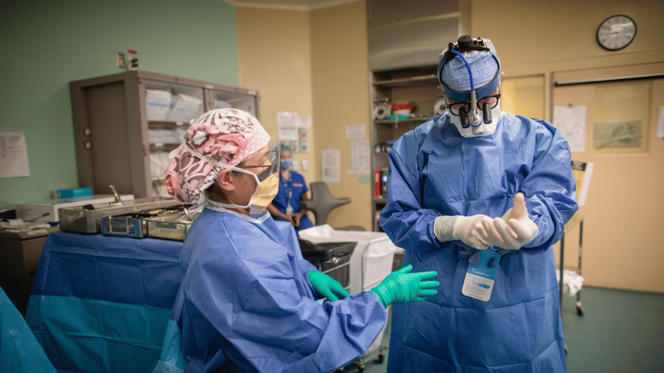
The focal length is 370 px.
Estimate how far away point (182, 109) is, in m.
3.350
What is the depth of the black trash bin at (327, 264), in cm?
204.9
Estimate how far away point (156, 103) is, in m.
3.119
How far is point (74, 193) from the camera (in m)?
2.834
